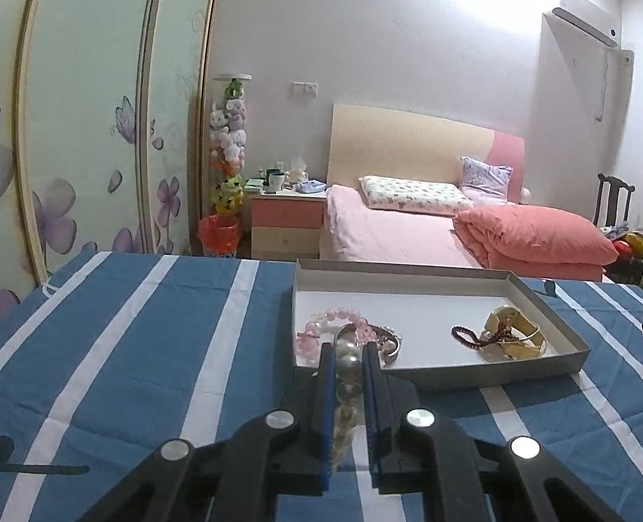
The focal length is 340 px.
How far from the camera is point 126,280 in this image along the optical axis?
1.394 feet

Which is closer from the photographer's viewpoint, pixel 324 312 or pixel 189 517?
pixel 189 517

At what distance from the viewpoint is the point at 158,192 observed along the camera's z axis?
1.589 metres

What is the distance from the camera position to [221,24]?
6.007 feet

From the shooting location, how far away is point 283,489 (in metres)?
0.062

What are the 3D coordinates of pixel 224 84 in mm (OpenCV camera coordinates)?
(-638, -1129, 1927)

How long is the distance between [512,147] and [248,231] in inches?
78.65

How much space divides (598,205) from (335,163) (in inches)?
81.45

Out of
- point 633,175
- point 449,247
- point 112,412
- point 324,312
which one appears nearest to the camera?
point 112,412

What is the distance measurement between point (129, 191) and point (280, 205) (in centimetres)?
93.3

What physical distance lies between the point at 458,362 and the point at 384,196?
1642mm

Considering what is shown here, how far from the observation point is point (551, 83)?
201.3 centimetres

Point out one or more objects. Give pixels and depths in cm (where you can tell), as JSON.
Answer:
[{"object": "blue striped tablecloth", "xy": [128, 352], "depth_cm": 29.8}, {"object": "gold bangle", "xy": [514, 339]}, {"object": "grey tray", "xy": [494, 377], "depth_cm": 28.2}, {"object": "dark red bead bracelet", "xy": [464, 336]}, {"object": "pink bead bracelet", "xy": [333, 319]}]

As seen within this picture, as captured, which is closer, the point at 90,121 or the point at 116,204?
the point at 90,121

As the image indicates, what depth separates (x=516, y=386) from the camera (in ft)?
0.945

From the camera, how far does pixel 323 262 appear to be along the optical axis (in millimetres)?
451

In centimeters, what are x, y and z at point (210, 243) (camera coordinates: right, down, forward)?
(-66.3, -10.6, 196.2)

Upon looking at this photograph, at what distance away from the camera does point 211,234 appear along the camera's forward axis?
194.6 cm
